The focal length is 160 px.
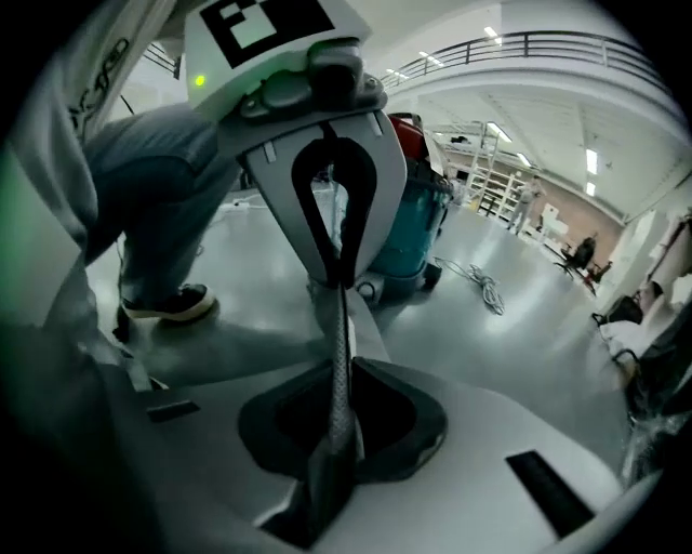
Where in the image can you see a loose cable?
[488, 285]

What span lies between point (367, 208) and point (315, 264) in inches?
2.09

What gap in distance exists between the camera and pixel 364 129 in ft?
0.273

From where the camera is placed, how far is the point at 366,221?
0.105 m

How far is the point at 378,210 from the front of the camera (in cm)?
10.3

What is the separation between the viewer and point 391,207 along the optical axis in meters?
0.103

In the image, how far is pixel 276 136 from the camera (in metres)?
0.077

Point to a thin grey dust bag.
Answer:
(337, 372)

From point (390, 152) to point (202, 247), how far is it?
825 mm

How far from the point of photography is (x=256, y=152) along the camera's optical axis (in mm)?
79

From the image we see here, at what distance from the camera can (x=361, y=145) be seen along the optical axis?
0.287 ft

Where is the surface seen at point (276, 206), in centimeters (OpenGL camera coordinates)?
(-4.5, 4.5, -9.3)

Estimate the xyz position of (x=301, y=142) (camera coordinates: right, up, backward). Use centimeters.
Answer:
(-2.9, 8.4, -8.1)

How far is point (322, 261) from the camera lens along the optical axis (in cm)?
11.4

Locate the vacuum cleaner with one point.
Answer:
(416, 234)
